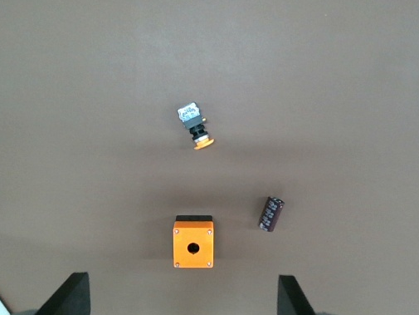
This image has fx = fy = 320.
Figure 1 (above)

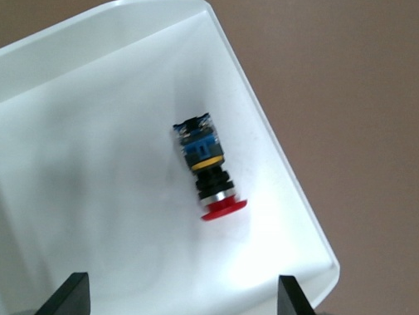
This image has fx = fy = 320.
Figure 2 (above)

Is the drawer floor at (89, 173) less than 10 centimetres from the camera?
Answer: nope
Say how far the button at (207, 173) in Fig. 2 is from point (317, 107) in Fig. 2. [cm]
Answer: 23.5 centimetres
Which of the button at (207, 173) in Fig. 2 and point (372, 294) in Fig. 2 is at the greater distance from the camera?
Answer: point (372, 294) in Fig. 2
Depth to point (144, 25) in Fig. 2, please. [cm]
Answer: 27.3 centimetres
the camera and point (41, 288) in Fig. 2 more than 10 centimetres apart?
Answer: yep
